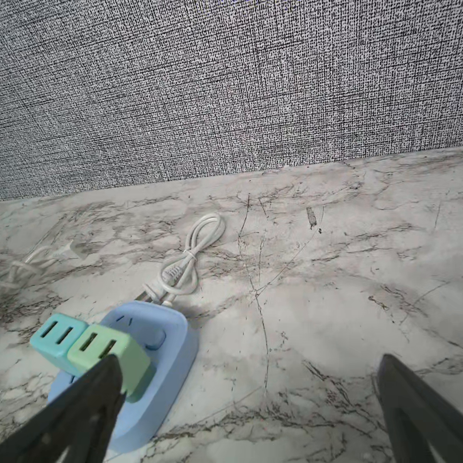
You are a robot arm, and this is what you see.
### Is the blue socket block at pixel (63, 328) less than 100 mm away from the gripper tips or not?
no

